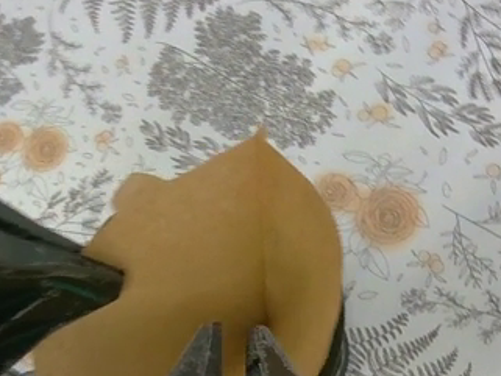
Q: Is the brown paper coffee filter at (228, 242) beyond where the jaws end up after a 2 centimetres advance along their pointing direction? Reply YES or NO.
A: YES
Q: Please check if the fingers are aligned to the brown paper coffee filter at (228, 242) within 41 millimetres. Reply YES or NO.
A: YES
